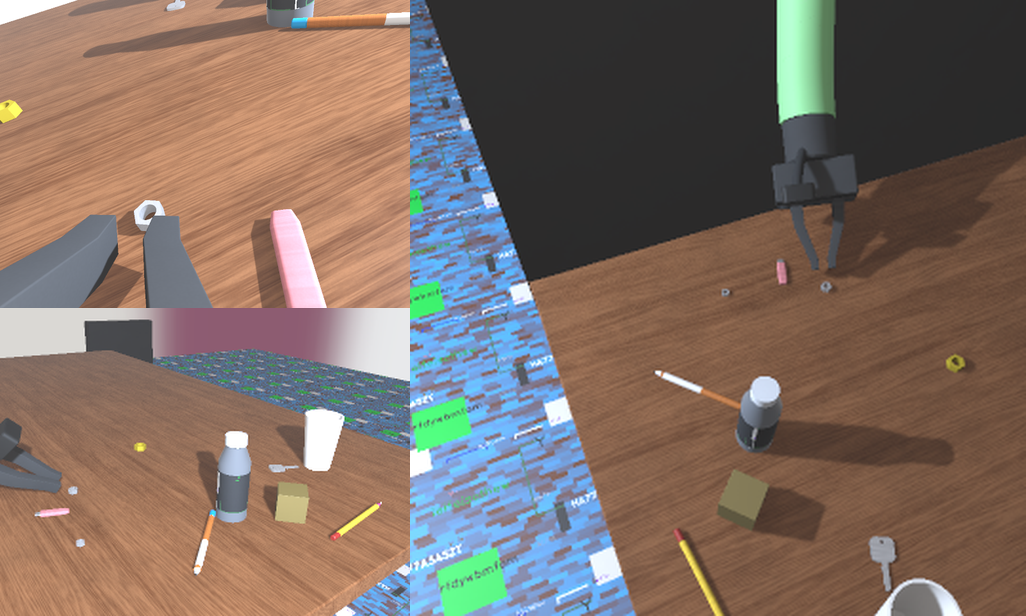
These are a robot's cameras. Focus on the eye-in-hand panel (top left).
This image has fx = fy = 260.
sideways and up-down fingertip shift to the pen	6 in right / 5 in up
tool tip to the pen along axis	6 in
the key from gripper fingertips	15 in
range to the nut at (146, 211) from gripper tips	1 in
